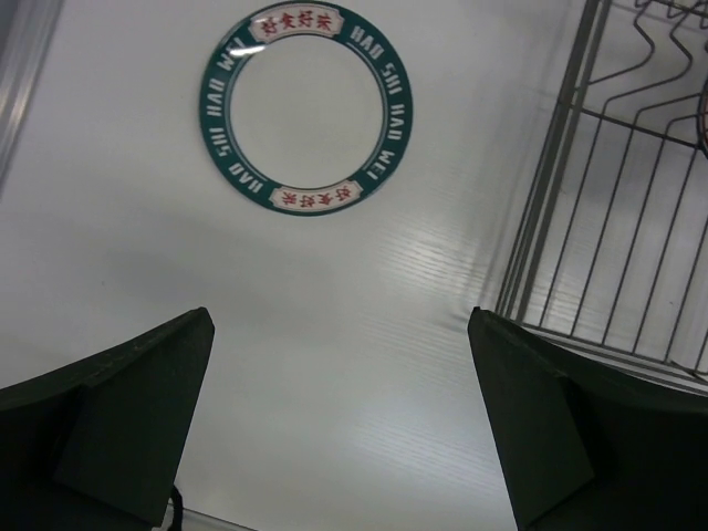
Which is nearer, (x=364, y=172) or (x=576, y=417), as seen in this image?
(x=576, y=417)

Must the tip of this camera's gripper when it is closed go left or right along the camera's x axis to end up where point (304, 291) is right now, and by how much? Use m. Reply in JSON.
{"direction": "left", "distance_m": 0.040}

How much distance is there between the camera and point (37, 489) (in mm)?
70

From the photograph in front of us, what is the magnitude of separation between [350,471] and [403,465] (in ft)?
0.160

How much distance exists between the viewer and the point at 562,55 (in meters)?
0.386

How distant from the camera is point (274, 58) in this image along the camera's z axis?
1.220ft

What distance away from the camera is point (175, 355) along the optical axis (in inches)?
4.74

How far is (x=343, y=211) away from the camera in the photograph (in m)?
0.381

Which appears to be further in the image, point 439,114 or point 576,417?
point 439,114

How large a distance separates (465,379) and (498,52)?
29.5 centimetres

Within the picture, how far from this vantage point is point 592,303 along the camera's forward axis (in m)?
0.395

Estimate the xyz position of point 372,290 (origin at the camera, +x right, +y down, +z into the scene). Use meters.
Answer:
(0.012, 0.022, 0.385)

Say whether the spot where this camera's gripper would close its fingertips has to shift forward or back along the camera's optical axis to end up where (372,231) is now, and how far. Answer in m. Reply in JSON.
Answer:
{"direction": "forward", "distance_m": 0.233}

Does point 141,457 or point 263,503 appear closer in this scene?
point 141,457

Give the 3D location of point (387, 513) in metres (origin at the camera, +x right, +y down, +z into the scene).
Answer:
(0.027, 0.228, 0.396)

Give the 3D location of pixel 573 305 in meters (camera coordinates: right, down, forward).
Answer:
(0.197, 0.036, 0.395)

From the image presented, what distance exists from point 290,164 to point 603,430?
341 millimetres

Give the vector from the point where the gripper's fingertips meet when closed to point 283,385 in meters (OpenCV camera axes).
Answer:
(-0.059, 0.088, 0.236)

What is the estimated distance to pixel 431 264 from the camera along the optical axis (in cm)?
38.7

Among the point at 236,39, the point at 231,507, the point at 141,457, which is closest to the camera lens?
the point at 141,457

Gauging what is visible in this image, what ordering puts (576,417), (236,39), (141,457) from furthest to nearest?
(236,39) > (141,457) > (576,417)

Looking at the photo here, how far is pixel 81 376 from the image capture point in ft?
0.288

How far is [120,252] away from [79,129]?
0.110m

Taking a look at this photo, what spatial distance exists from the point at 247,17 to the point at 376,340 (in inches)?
11.81

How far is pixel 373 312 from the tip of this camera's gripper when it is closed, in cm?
23.9

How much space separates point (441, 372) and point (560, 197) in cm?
19.1

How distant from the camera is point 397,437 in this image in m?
0.393
